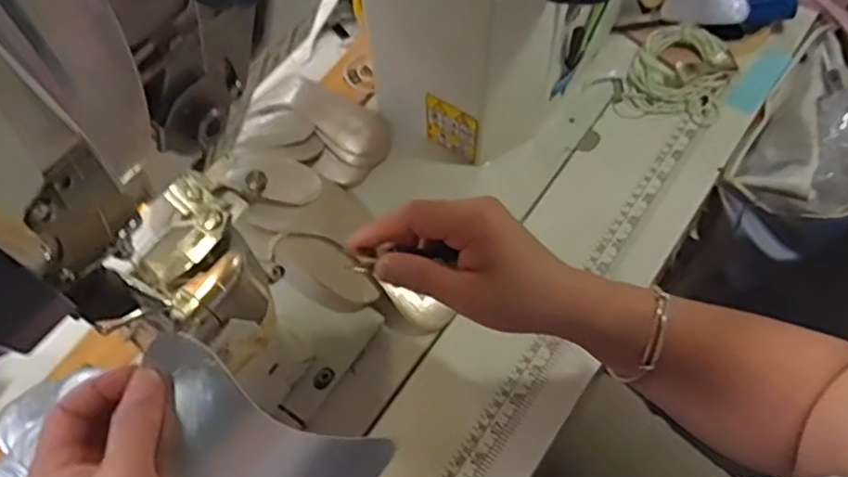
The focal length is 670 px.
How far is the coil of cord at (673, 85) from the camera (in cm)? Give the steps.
Opposite edges: (614, 107), (736, 64)
Actual size ≈ 11.4 cm
Size in the image = sqrt((736 - 614)^2 + (107 - 64)^2) = 129 px
Depth = focal length * actual size / size in the image = 670 * 11.4 / 129 = 59.2 cm
